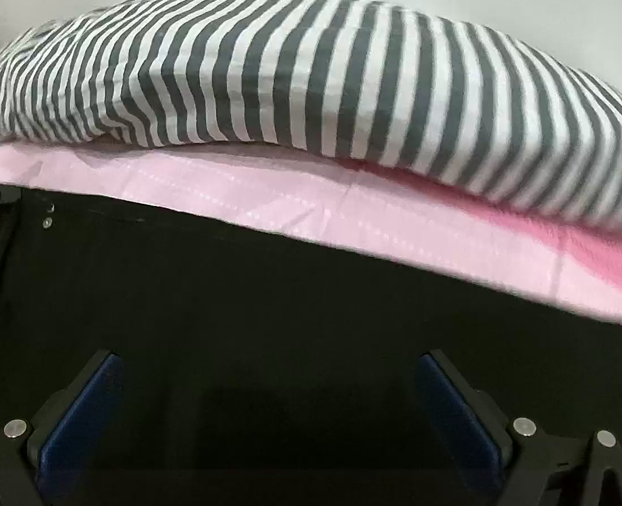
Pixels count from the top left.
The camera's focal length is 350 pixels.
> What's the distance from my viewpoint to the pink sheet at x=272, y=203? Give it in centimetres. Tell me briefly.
Looks like 20.3 centimeters.
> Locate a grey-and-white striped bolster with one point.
x=328, y=68
